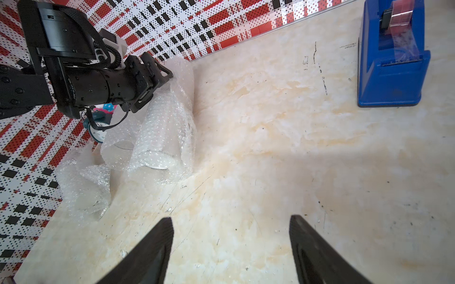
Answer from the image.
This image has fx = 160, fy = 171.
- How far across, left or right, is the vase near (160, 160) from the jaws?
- I'd say 0.118 metres left.
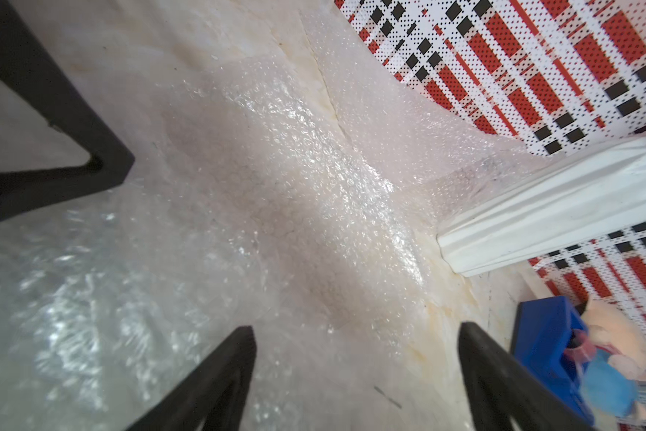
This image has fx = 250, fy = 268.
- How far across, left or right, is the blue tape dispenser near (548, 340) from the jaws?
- I'd say 0.253 metres right.
